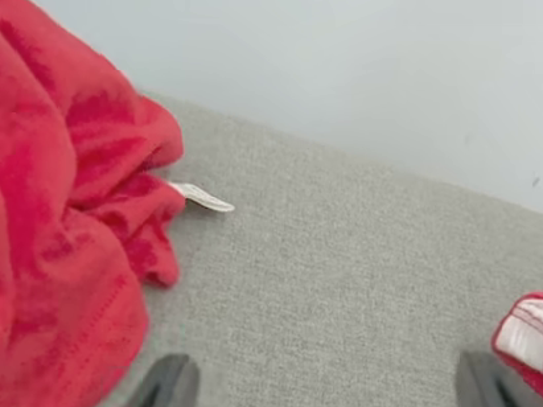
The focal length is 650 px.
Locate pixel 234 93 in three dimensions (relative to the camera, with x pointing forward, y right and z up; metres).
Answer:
(0.613, -0.032, 0.099)

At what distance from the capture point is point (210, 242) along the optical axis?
249 mm

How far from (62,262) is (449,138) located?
510 mm

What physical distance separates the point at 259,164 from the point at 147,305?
11.1 centimetres

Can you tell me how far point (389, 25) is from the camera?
569mm

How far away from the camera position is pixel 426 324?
24.2 centimetres

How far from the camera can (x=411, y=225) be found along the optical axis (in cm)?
30.1

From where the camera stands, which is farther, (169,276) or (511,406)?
(169,276)

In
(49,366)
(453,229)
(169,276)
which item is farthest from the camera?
(453,229)

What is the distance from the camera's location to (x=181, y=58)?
1.966ft

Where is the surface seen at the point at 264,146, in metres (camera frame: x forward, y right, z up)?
(0.323, -0.002, 0.027)

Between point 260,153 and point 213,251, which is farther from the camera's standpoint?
point 260,153

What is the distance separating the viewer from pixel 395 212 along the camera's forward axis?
0.309 metres

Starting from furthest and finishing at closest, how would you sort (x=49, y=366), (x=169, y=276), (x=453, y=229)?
1. (x=453, y=229)
2. (x=169, y=276)
3. (x=49, y=366)

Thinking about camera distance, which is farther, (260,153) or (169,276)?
(260,153)

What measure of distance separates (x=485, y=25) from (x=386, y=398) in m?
0.439

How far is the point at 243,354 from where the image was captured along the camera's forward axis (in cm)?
20.8

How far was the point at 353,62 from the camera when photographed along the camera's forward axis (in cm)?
58.9

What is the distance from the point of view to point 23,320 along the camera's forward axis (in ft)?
0.529

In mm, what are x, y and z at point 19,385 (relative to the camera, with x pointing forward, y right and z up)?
(160, -62, -45)

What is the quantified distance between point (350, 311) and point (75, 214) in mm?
103

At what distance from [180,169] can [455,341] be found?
13.5 centimetres

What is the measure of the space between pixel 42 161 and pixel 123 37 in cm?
44.0
